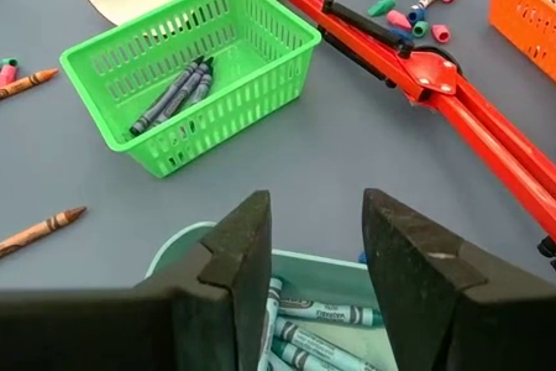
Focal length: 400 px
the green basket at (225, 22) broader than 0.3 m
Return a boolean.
false
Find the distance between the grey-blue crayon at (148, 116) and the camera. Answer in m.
Close to 0.303 m.
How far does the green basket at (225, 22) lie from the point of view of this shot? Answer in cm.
33.9 cm or so.
